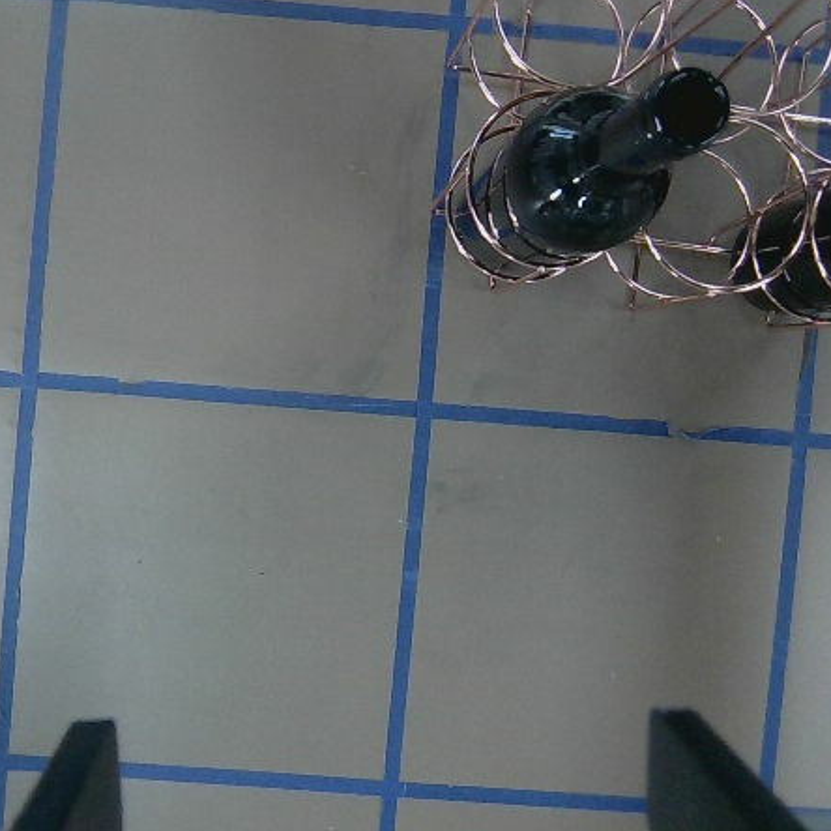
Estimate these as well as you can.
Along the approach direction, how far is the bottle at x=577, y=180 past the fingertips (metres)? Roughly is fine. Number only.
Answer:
0.21
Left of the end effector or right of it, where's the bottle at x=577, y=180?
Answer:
right
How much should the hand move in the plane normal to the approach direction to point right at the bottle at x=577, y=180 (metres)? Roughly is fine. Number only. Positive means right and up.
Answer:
[0.10, 0.14]
